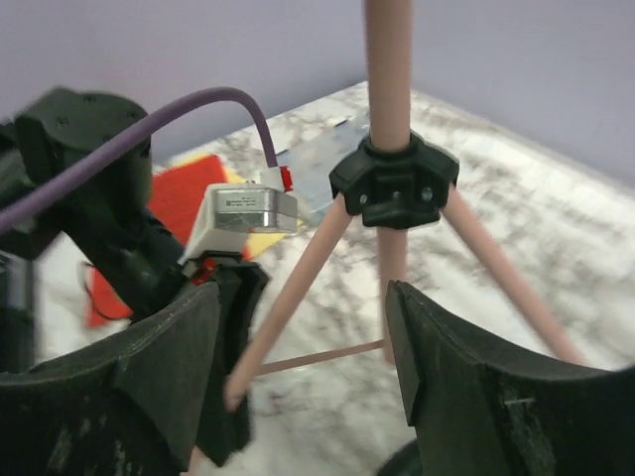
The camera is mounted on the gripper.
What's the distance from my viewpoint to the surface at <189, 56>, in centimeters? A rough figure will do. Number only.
68

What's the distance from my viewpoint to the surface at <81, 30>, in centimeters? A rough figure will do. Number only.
59

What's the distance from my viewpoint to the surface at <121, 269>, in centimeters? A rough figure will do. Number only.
25

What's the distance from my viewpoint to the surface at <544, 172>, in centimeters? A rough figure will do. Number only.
54

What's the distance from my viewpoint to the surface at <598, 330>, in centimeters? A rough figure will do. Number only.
37

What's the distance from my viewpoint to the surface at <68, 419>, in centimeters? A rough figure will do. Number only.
6

